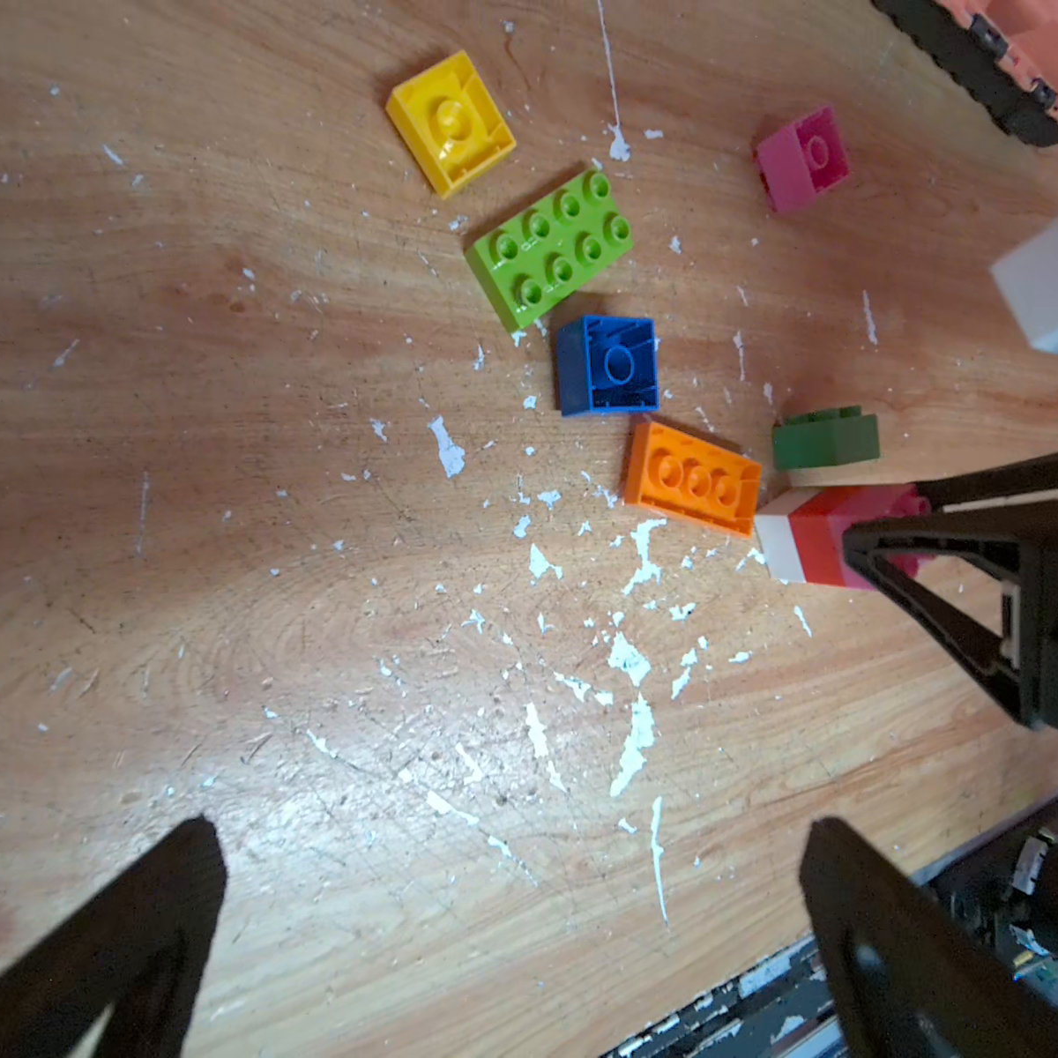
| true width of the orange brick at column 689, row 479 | 3 cm |
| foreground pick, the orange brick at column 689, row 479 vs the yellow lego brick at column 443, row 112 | the yellow lego brick |
